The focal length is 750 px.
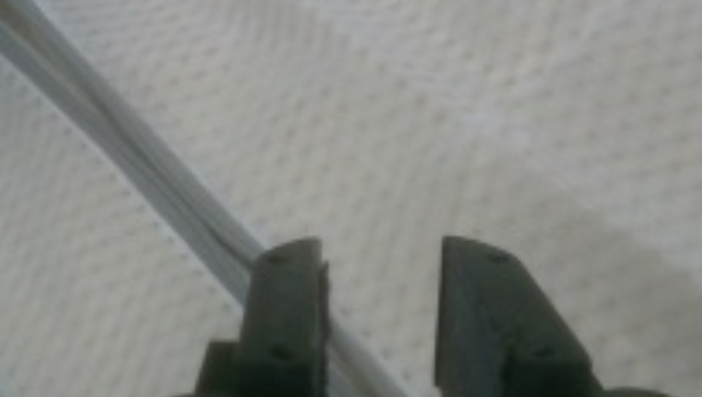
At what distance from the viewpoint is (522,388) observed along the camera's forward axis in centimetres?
7.4

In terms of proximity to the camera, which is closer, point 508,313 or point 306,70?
point 508,313

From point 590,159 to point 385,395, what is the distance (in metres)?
0.07

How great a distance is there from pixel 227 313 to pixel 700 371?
0.11 meters

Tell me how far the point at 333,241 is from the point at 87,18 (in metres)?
0.12

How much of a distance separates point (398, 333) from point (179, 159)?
0.08 metres

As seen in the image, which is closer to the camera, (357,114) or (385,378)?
(385,378)

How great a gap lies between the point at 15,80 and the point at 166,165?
65 mm

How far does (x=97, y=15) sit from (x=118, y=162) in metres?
0.06

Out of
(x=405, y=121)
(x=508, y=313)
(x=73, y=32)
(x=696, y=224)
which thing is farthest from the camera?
(x=73, y=32)

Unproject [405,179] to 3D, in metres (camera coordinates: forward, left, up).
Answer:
(0.190, -0.014, 0.005)

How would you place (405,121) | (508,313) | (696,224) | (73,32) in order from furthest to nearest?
(73,32) → (405,121) → (696,224) → (508,313)

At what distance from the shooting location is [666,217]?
173 mm

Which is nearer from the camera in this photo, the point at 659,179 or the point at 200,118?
the point at 659,179

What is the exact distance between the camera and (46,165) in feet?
0.71

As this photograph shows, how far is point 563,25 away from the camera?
0.650 feet

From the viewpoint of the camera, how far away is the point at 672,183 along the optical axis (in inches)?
6.90

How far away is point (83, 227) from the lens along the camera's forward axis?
0.675ft

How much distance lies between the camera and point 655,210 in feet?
0.57

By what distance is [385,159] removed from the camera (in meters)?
0.19

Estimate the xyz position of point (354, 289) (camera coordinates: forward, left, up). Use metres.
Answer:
(0.181, -0.001, -0.022)

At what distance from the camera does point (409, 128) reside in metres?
0.20

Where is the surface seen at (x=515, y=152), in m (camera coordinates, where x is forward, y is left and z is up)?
(0.187, -0.040, 0.011)
